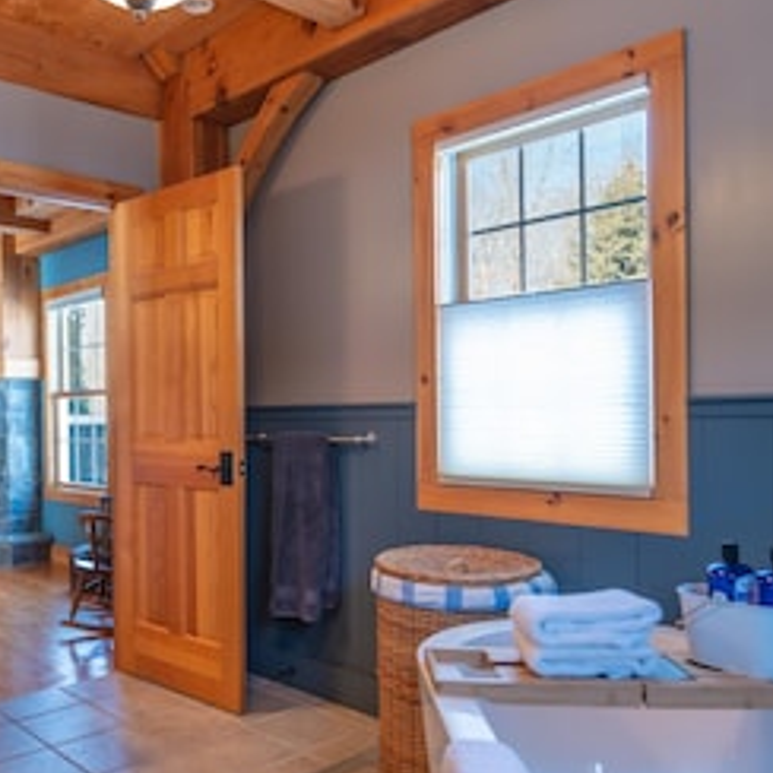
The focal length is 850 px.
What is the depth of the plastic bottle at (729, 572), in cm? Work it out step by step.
Edge pixels: (729, 542), (729, 602)
Actual span ≈ 12.5 cm
Span in pixels = 602 - 542 = 60 px
Depth = focal length * actual span / span in pixels = 850 * 12.5 / 60 = 177.1 cm
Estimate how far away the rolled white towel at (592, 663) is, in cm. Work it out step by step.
Edge pixels: (523, 661), (664, 661)
Actual span ≈ 29.0 cm
Span in pixels = 664 - 523 = 141 px
Depth = focal length * actual span / span in pixels = 850 * 29.0 / 141 = 174.8 cm
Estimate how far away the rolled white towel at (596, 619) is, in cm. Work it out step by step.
Edge pixels: (511, 616), (662, 614)
Actual span ≈ 31.8 cm
Span in pixels = sqrt((662 - 511)^2 + (616 - 614)^2) = 151 px
Depth = focal length * actual span / span in pixels = 850 * 31.8 / 151 = 179.0 cm
